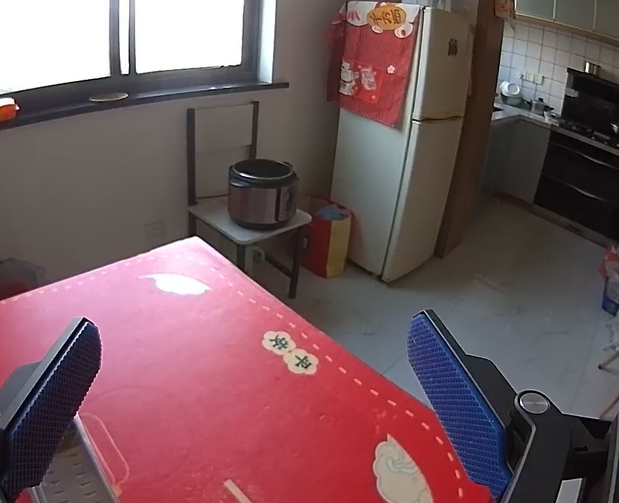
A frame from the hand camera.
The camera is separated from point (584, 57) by 266 centimetres.
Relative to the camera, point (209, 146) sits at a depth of 166 centimetres.
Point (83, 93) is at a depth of 127 centimetres.
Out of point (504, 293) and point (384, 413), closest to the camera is point (384, 413).
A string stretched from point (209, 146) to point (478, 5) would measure 152 centimetres.
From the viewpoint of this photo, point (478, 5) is 165 centimetres away.
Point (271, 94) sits 178 centimetres from the camera.
